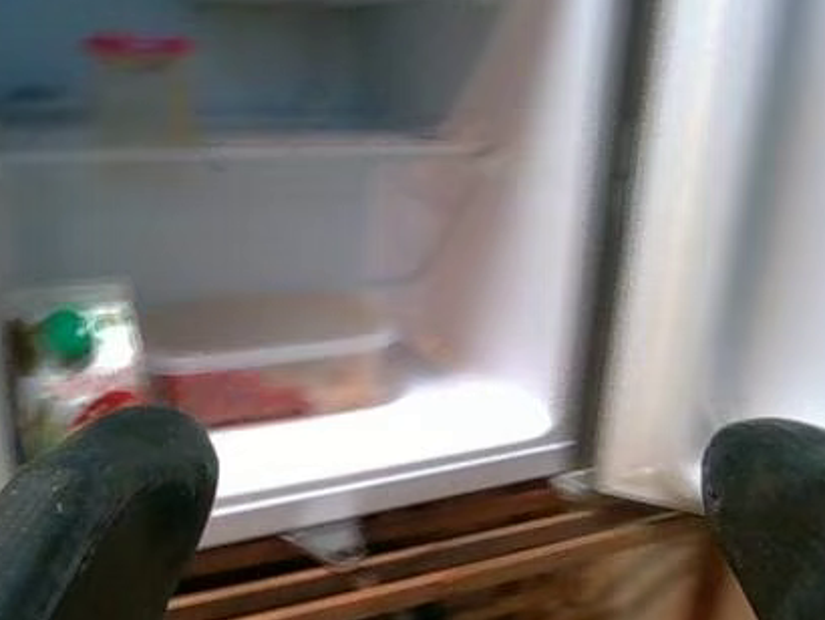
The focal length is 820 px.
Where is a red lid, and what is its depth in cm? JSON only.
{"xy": [103, 45], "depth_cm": 47.6}
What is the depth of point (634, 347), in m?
0.495
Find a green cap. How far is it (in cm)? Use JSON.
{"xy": [69, 337], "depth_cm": 45.8}
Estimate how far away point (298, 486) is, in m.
0.507
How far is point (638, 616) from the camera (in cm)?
71.0
